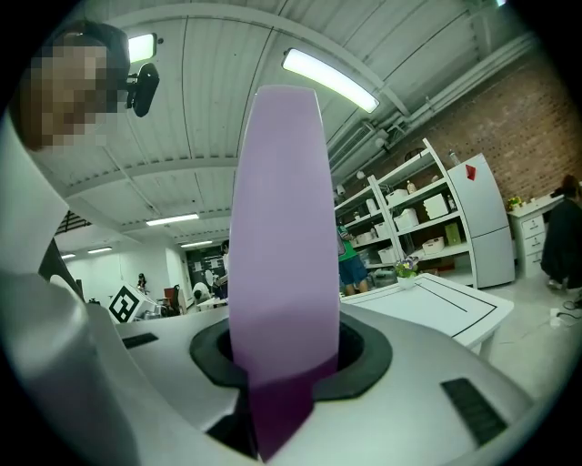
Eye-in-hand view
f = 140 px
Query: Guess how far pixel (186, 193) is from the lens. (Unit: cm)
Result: about 258.7 centimetres
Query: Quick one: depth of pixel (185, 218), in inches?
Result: about 108.6 inches
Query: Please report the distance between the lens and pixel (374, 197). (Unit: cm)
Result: about 252.4 centimetres
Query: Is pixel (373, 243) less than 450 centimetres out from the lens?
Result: yes
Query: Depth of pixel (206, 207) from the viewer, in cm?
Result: about 349.2 centimetres
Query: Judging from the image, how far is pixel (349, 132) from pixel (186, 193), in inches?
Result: about 138.5 inches
